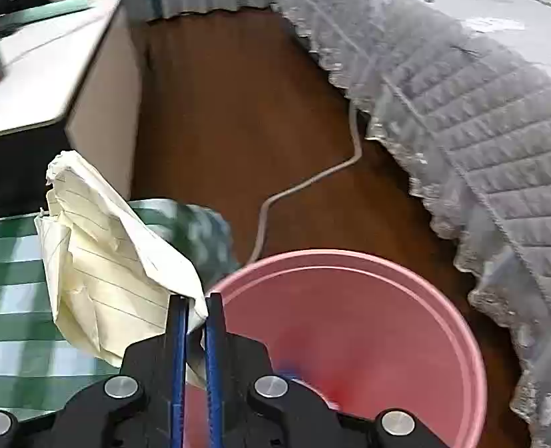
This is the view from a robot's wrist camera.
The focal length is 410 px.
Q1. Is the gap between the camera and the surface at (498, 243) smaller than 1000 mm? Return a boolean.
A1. True

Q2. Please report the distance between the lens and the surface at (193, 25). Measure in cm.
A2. Approx. 182.9 cm

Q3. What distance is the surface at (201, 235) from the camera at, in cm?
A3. Approx. 42.6 cm

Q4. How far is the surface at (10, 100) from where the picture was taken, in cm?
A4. Approx. 33.8 cm

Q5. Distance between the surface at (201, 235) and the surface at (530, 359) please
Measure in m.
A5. Approx. 0.473 m

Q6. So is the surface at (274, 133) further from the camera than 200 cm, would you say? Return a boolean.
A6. False

